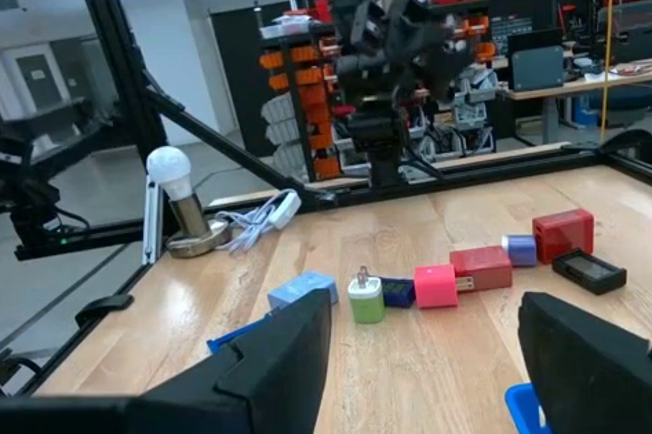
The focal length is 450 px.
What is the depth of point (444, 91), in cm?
57.3
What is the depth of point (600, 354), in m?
0.071
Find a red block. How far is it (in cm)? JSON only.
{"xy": [563, 229], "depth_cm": 45.4}
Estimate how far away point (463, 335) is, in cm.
38.0
